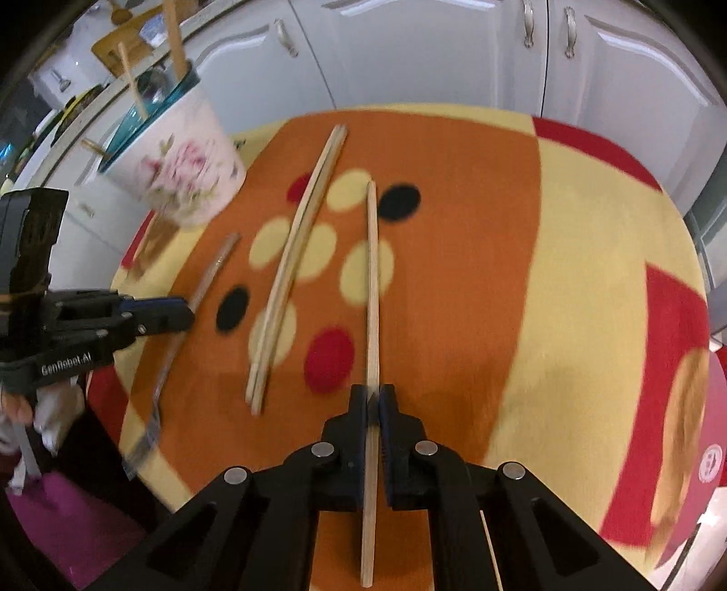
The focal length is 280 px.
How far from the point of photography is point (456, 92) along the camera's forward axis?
38.4cm

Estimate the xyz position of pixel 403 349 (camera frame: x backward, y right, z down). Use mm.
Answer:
(-142, 19, 14)

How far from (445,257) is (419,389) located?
3.00 inches

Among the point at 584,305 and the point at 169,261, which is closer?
the point at 584,305

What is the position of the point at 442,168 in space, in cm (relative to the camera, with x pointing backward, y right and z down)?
(-17.9, 5.6, -11.4)

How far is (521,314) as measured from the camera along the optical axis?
0.13m

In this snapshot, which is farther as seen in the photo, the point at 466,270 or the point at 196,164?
the point at 196,164

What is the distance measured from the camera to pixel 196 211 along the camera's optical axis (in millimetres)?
222

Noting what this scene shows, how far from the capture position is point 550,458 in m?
0.10

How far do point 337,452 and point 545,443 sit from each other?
0.332 feet

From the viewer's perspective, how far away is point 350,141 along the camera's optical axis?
21.8 centimetres

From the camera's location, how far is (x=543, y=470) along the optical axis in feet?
0.33

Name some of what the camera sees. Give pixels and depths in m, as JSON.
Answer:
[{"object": "round table", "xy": [590, 273], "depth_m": 0.125}, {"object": "single wooden chopstick", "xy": [372, 281], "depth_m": 0.157}]

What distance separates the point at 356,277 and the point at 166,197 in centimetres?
20.1

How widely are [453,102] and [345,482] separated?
0.62 m

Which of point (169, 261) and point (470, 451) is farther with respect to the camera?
point (169, 261)

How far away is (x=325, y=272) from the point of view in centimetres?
17.1

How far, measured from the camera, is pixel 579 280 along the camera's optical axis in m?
0.13
